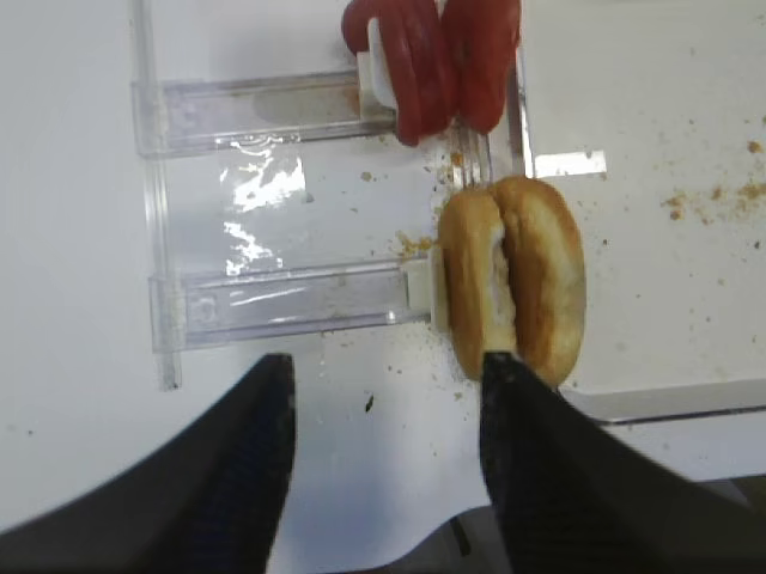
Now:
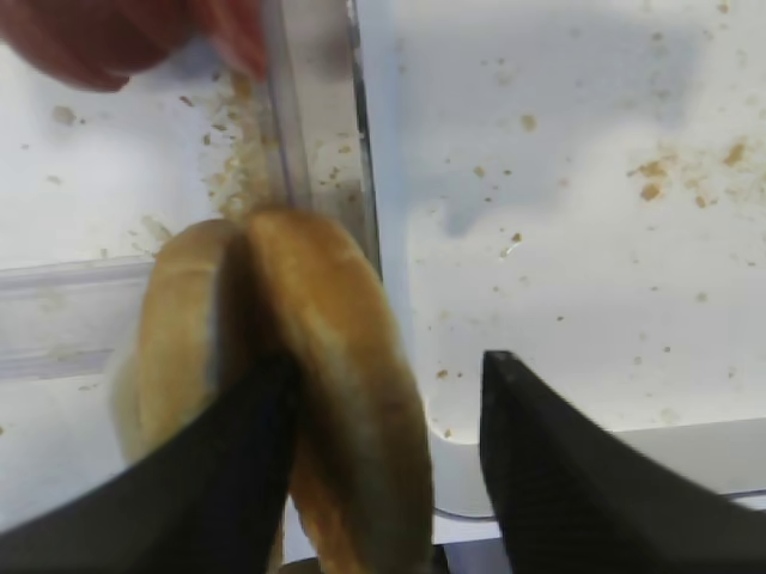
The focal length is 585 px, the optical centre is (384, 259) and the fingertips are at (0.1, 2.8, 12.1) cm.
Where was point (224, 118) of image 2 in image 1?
[444, 178]
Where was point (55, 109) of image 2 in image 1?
[362, 173]
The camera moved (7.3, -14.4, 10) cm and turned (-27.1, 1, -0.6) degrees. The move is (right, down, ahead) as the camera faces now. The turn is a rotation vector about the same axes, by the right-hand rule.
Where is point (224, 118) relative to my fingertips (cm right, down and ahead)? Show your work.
Same point in image 1: (444, 178)
Lens distortion: small
With the camera's turn undone = (444, 178) rotated by (27.1, -1, 0.6) degrees = (448, -149)
Shift in y = -149 - 118 = -267 px
Pixels from centre = -149 - 259 = -408 px
Depth = (focal length * move down - pixels from centre * move ahead) / shift = (585 * (-14.4) - (-408) * 10) / (-267) = (-8424 - (-4080)) / (-267) = -4344 / (-267) = 16.3 cm
Right of the camera = (x - centre x) * depth / focal length = (224 - 384) * 16.3 / 585 = -4.5 cm
Down from the camera = (y - centre y) * depth / focal length = (118 - 259) * 16.3 / 585 = -3.9 cm
From the fingertips = (right, down, depth) - fingertips = (-4.5, -3.9, 16.3) - (0.1, 2.8, 12.1) = (-4.6, -6.7, 4.2) cm
Between the fingers? no
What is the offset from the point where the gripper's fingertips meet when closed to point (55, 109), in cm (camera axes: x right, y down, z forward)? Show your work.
Same point in image 1: (362, 173)
Lens distortion: small
With the camera's turn undone = (362, 173) rotated by (27.1, -1, 0.6) degrees = (349, -158)
Shift in x = 349 - 55 = 294 px
Pixels from centre = 349 - 384 = -35 px
Depth = (focal length * move right - pixels from centre * move ahead) / shift = (585 * 7.3 - (-35) * 10) / 294 = (4270.5 - (-350)) / 294 = 4620.5 / 294 = 15.7 cm
Right of the camera = (x - centre x) * depth / focal length = (55 - 384) * 15.7 / 585 = -8.8 cm
Down from the camera = (y - centre y) * depth / focal length = (109 - 259) * 15.7 / 585 = -4.0 cm
From the fingertips = (right, down, depth) - fingertips = (-8.8, -4.0, 15.7) - (0.1, 2.8, 12.1) = (-8.9, -6.8, 3.6) cm
Between the fingers? no
